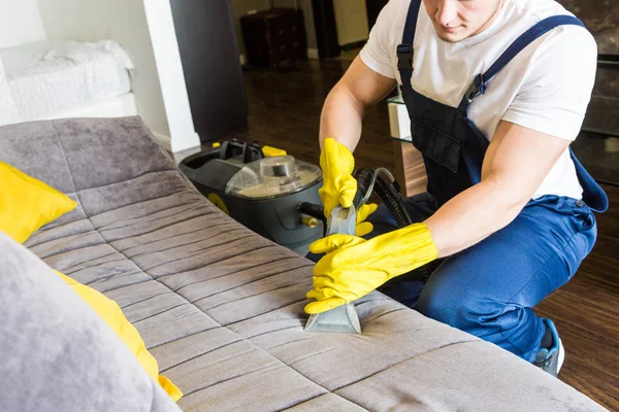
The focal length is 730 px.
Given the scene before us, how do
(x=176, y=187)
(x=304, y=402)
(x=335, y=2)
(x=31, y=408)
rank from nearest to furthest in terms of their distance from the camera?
(x=31, y=408)
(x=304, y=402)
(x=176, y=187)
(x=335, y=2)

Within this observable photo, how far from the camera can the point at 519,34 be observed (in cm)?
147

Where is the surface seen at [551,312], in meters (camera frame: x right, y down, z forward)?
(0.68, 0.30, 2.07)

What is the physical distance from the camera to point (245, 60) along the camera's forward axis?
6883 mm

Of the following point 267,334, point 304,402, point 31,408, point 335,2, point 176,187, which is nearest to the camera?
point 31,408

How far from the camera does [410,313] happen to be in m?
1.37

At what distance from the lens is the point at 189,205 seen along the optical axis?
2.06 metres

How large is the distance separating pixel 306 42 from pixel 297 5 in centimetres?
34

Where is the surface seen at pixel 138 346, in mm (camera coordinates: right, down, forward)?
(-283, 233, 1215)

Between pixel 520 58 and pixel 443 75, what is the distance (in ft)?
0.72

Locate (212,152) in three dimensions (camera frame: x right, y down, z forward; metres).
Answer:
(-0.35, -0.19, 2.67)

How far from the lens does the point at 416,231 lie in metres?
1.38

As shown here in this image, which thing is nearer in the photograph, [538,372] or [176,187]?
[538,372]

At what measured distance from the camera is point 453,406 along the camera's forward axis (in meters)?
1.07

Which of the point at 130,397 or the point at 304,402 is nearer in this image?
the point at 130,397

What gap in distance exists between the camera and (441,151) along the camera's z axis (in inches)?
65.3

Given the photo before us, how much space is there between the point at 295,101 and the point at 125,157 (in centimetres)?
305

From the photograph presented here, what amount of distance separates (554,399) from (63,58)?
152 inches

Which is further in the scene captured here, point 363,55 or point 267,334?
point 363,55

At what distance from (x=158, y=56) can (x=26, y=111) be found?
791 millimetres

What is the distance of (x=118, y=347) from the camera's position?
0.80 m

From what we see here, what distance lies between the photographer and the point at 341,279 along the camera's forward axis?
136cm

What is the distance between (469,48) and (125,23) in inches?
122
